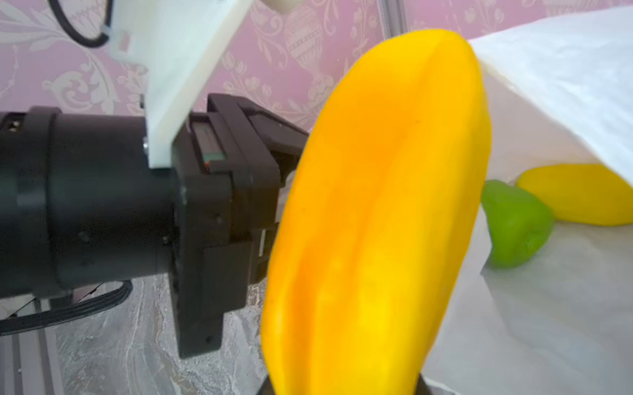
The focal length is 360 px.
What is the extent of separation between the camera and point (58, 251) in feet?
0.385

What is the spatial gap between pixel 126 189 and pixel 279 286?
0.066 meters

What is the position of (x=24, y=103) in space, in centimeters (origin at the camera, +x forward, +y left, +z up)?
(45.5, 34.2, 10.5)

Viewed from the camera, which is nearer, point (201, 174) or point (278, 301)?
point (278, 301)

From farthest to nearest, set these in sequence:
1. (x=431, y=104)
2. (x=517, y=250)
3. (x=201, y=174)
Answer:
(x=517, y=250), (x=201, y=174), (x=431, y=104)

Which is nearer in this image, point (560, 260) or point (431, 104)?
point (431, 104)

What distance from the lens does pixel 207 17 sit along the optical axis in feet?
0.370

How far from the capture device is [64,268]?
0.121 meters

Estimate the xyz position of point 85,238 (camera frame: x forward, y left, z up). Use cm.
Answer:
(11.8, 7.0, -1.1)

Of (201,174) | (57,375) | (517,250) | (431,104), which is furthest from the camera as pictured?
(57,375)

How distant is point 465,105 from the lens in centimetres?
7.9

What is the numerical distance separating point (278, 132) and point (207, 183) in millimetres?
49

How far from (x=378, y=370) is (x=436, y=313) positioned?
18 millimetres

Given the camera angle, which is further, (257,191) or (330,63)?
(330,63)

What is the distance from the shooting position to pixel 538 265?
331 millimetres

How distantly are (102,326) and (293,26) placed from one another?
496 millimetres

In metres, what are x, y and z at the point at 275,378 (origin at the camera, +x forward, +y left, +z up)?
(0.079, 0.008, -0.036)

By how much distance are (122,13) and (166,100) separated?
28 mm

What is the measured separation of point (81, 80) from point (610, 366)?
61.5cm

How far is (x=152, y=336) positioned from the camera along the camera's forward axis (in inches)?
16.76

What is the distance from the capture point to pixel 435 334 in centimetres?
8.3

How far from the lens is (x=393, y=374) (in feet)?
0.232

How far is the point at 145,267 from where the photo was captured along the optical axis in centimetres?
13.1
